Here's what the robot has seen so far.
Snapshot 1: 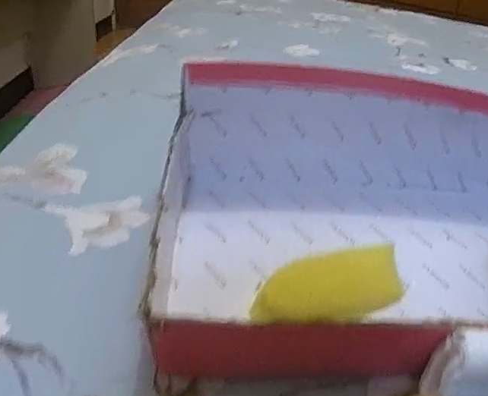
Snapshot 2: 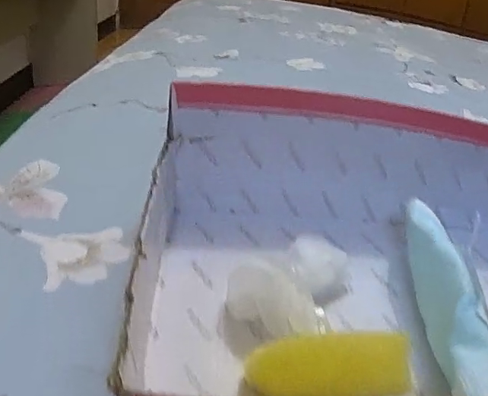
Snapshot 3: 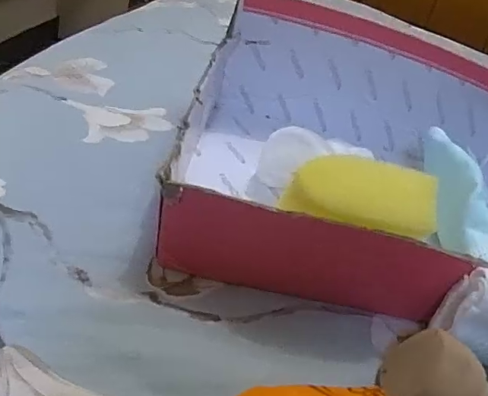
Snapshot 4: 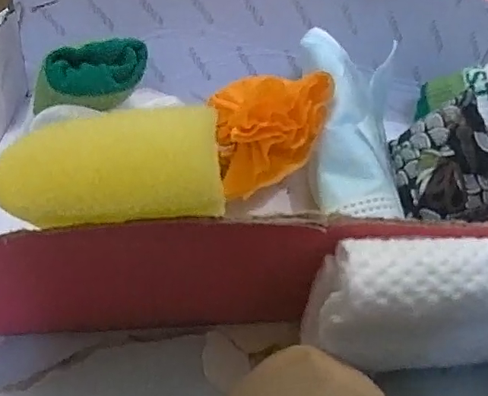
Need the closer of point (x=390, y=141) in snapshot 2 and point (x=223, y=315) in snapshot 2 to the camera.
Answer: point (x=223, y=315) in snapshot 2
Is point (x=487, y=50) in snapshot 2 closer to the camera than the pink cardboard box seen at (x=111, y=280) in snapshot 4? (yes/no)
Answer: No.
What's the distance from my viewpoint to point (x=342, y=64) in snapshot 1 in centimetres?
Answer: 64.3
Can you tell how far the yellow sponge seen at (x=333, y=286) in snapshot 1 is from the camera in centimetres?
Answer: 17.6
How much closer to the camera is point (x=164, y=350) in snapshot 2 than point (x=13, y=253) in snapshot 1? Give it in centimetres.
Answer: 6.3
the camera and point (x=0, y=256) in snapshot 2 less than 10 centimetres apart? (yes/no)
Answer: No.
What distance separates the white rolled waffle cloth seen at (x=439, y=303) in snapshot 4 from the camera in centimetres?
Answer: 10.4
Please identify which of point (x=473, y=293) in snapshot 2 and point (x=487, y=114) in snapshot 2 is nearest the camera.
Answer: point (x=473, y=293) in snapshot 2
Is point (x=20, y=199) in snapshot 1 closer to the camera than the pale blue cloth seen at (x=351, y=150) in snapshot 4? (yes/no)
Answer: No.
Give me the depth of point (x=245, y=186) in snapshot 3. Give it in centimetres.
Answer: 25.9
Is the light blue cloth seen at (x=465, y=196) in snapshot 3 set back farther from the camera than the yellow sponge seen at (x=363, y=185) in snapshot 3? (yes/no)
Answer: Yes.
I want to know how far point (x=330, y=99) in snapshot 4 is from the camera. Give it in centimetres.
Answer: 14.8
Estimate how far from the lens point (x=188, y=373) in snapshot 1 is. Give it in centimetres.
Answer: 20.5
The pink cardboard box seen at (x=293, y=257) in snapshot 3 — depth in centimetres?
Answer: 18.9
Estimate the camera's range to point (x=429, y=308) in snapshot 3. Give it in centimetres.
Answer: 19.8
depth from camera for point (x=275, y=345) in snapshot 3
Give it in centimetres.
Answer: 18.1
